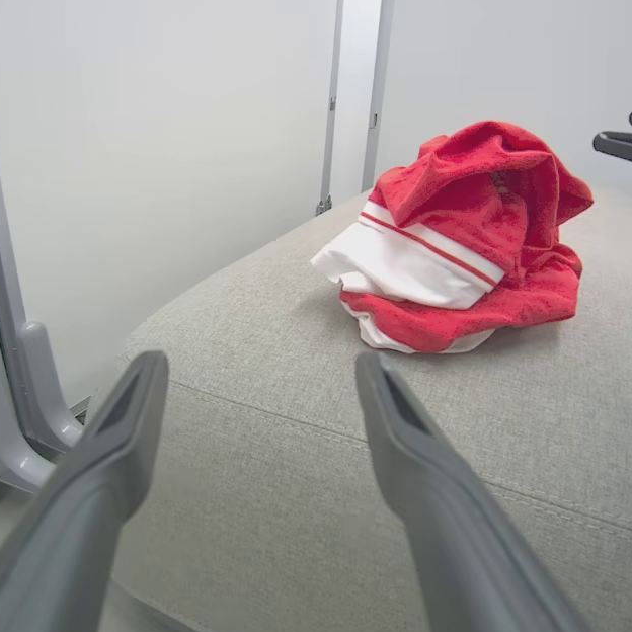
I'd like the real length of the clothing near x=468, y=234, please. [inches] 7.2in
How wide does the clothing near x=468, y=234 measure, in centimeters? 12.8cm
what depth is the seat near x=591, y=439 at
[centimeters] 27.9cm
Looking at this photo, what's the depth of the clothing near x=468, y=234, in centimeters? 32.1cm
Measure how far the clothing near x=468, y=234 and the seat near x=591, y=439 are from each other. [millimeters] 143mm
